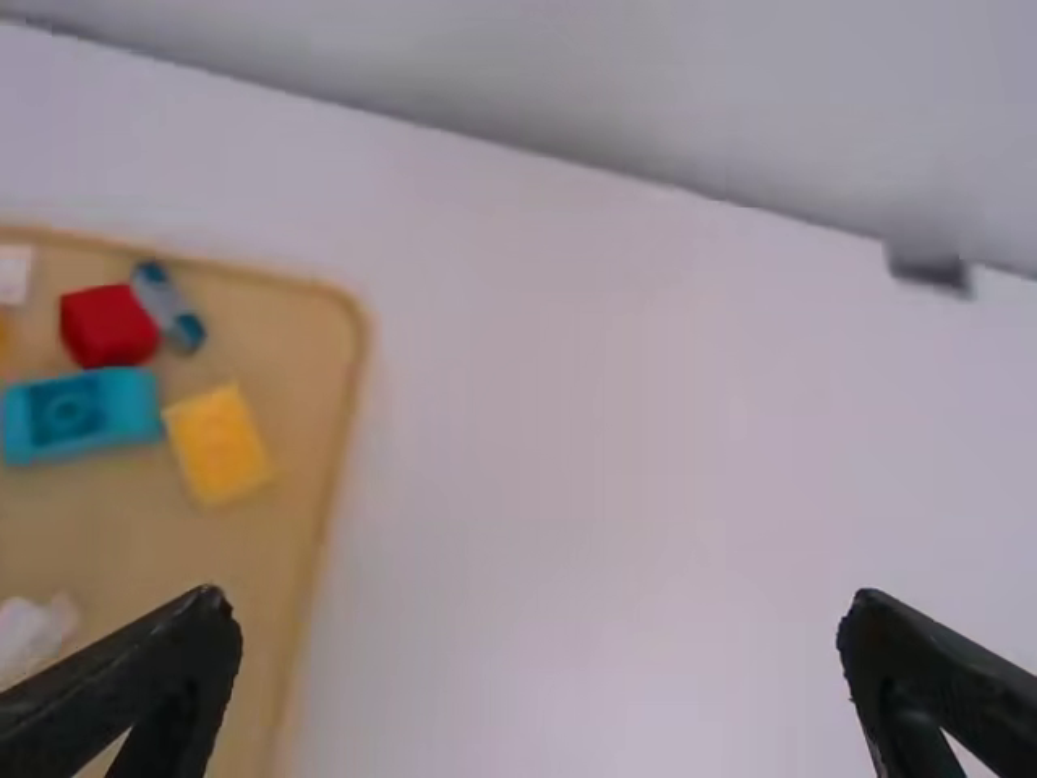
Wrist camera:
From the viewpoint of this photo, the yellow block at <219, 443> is 28 cm away.
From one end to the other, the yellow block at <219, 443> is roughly 5 cm.
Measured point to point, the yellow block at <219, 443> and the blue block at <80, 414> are 6 cm apart.
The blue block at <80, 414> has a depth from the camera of 27 cm.
